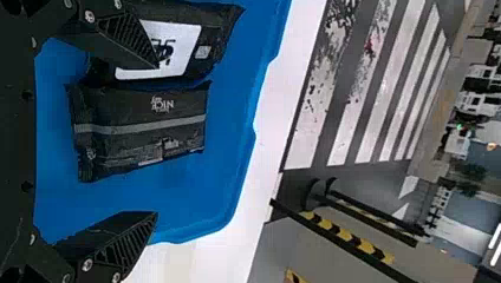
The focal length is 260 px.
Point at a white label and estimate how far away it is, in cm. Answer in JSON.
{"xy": [173, 37], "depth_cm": 21.0}
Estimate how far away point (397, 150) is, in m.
4.34
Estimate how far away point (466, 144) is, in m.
7.18
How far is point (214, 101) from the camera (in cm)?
30.1
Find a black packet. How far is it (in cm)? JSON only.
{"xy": [140, 127], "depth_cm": 22.4}
